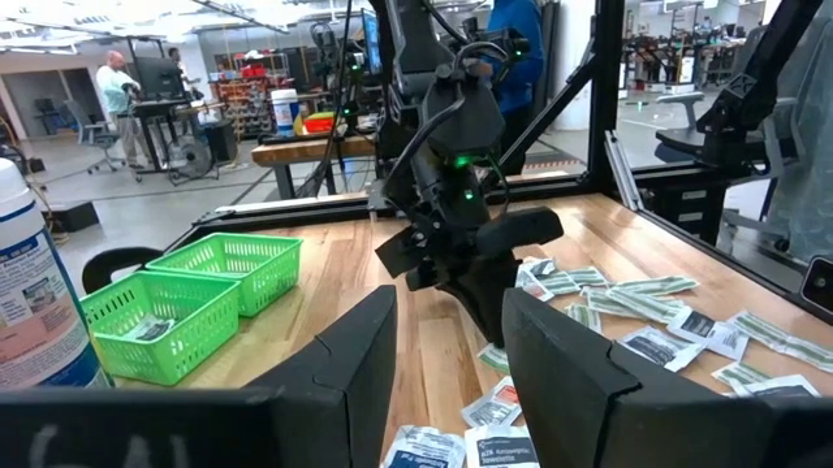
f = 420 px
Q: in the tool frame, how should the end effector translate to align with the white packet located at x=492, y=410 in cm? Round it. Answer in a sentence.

Move 4 cm to the right and 17 cm down.

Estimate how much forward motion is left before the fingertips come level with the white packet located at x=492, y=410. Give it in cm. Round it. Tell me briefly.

About 16 cm.

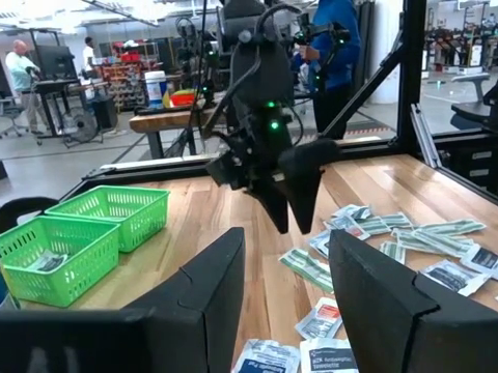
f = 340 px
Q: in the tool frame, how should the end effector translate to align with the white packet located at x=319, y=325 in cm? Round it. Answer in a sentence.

Move 4 cm to the right and 17 cm down.

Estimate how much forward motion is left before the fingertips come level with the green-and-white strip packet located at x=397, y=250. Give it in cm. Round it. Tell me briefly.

About 27 cm.

